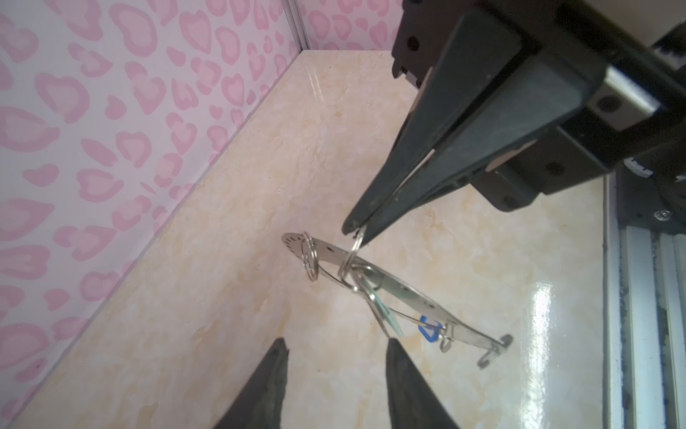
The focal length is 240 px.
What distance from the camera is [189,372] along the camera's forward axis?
35.5 cm

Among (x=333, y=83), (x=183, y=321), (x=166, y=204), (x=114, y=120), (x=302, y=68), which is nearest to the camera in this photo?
(x=183, y=321)

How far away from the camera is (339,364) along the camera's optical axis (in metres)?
0.31

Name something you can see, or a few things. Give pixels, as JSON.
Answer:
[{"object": "pale mint key", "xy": [386, 315]}, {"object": "blue-headed key", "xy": [431, 333]}]

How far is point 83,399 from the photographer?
1.224 feet

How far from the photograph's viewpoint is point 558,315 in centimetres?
28.3

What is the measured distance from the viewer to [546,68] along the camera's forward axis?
0.228ft

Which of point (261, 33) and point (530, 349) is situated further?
point (261, 33)

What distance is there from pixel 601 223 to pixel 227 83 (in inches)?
29.66

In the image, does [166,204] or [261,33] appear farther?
[261,33]

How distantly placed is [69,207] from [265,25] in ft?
1.94

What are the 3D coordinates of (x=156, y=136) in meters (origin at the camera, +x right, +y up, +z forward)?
(-0.367, 0.149, 0.494)

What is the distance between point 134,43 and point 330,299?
21.26 inches

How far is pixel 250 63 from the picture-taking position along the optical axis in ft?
2.10

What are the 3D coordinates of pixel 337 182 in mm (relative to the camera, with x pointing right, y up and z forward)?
(4, 56, 462)

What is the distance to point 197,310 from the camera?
40.1 centimetres

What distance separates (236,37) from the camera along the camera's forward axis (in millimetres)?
591
